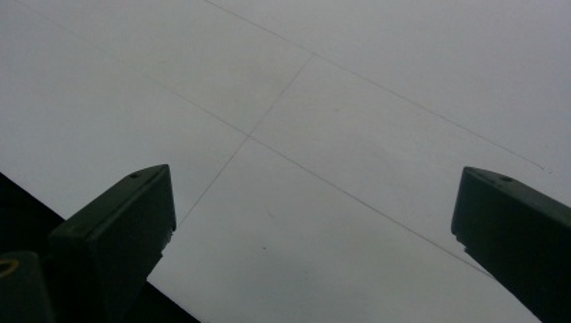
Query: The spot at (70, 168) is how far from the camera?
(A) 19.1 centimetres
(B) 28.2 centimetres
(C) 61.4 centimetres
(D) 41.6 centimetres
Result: (A) 19.1 centimetres
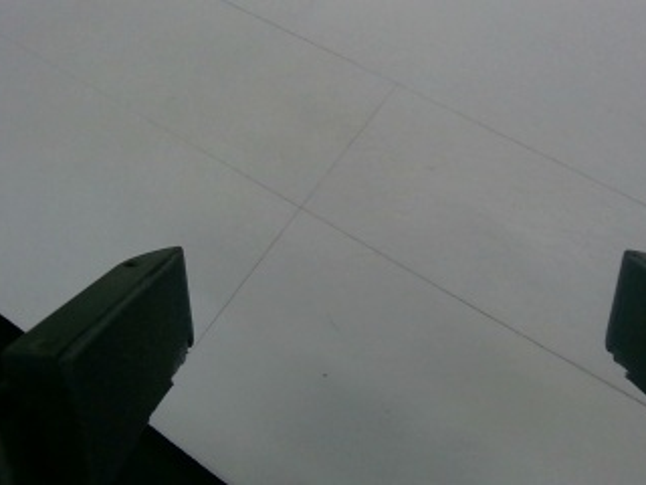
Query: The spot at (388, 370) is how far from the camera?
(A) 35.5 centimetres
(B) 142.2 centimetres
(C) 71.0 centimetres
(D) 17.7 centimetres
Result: (D) 17.7 centimetres
